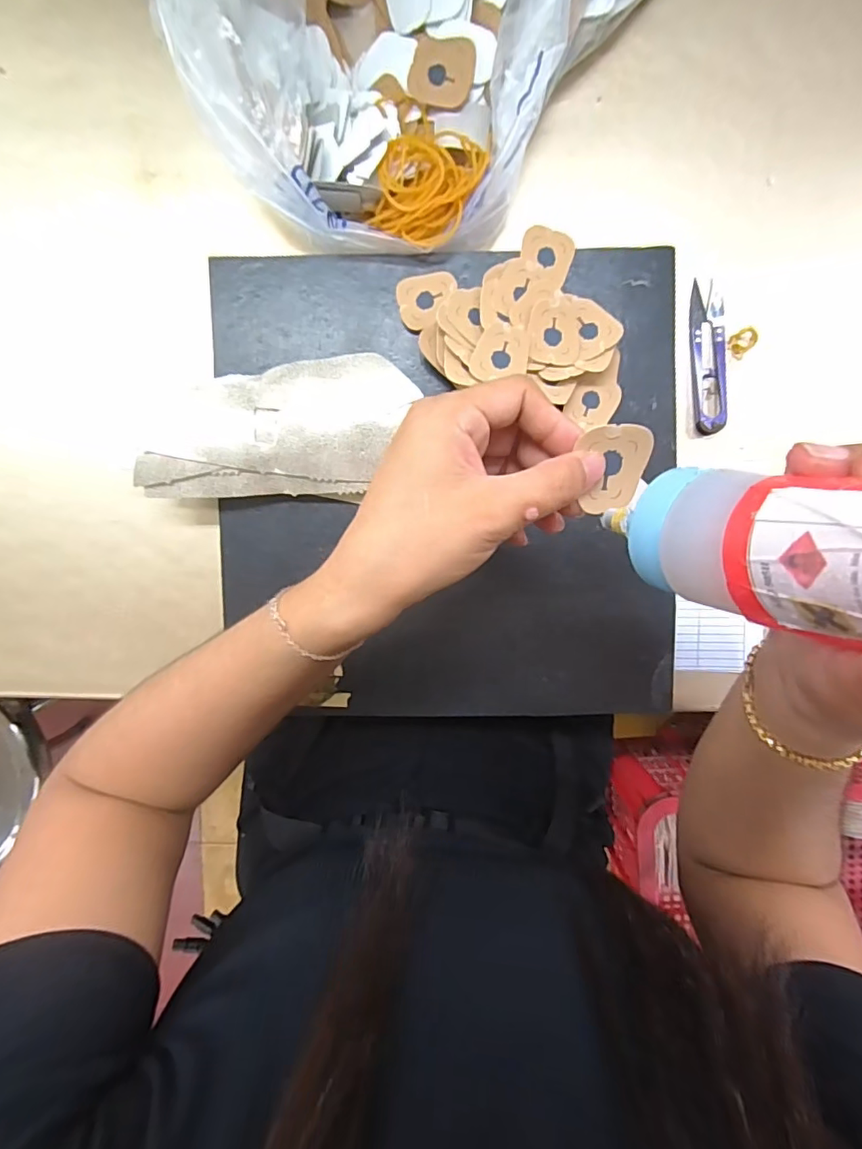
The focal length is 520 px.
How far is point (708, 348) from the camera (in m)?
0.349
